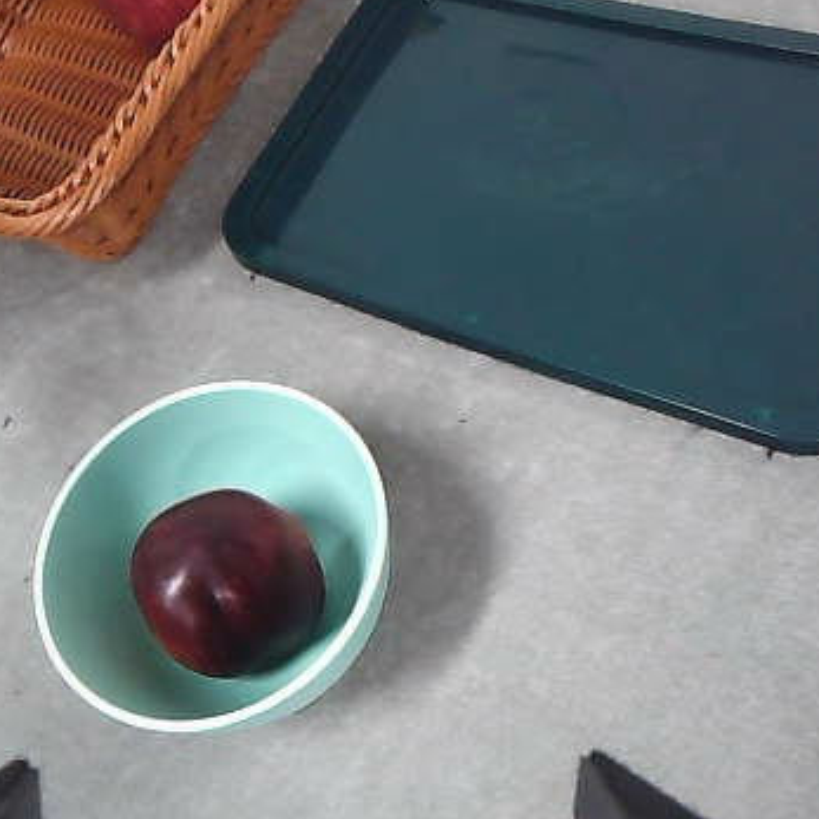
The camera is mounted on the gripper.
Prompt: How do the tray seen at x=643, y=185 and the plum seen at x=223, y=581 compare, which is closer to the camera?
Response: the plum

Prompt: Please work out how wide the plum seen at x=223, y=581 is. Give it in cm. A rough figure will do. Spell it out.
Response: six centimetres

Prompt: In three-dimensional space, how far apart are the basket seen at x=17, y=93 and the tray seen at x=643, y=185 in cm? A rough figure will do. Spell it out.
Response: thirty-one centimetres

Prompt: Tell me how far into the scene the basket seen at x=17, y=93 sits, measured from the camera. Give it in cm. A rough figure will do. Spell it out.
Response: fifty-three centimetres

